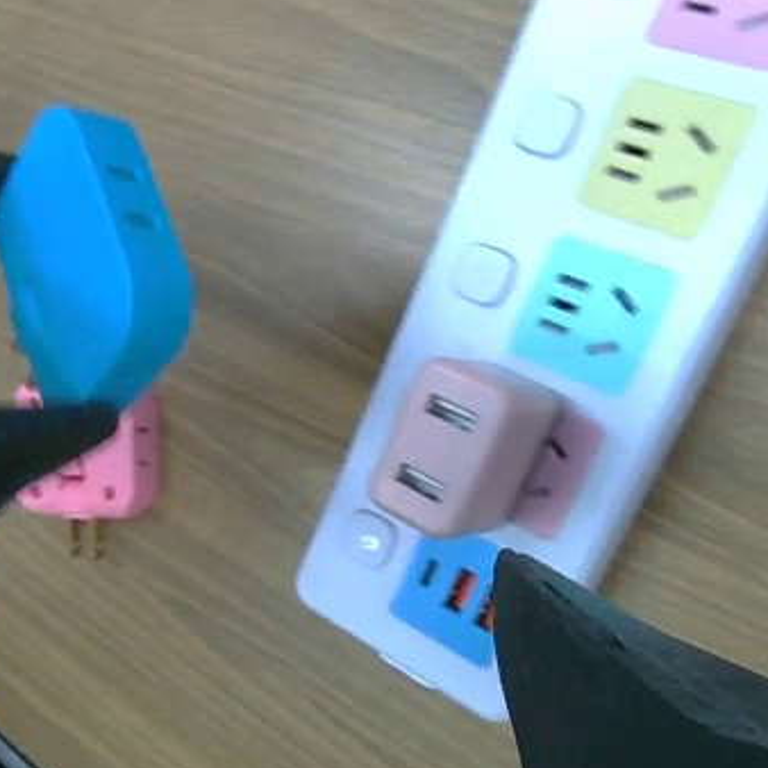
Side of the pink plug at column 112, row 482 with respect to the end effector: left or right? Tell me briefly. Answer: The answer is left.
In image terms, is the power strip at column 682, row 69 left of the end effector? Yes or no? Answer: No.
The power strip at column 682, row 69 — how far ahead of the fingertips along the approach axis? Tell me briefly. Answer: That'd be 13.1 centimeters.
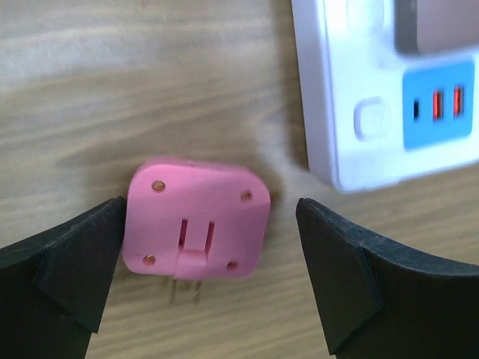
Side of the power strip with respect to the end effector: left or right? Tell me briefly. Answer: The answer is right.
The power strip — how far ahead of the fingertips along the approach axis? Tell me briefly. Answer: That'd be 1.7 centimeters.
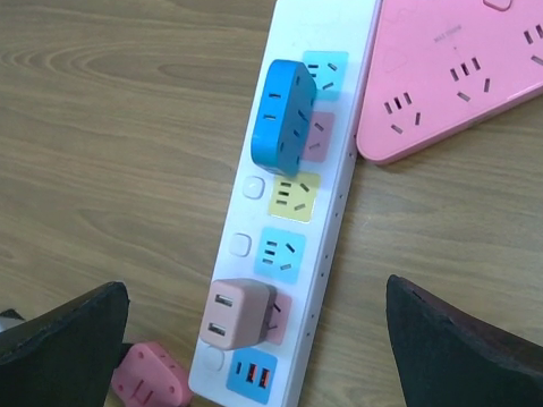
Side of the pink triangular power strip with respect to the end effector: left or right? Tell me briefly. Answer: The answer is right.
The pink triangular power strip — how far ahead of the fingertips along the approach axis? Tell me briefly. Answer: That'd be 16.5 centimeters.
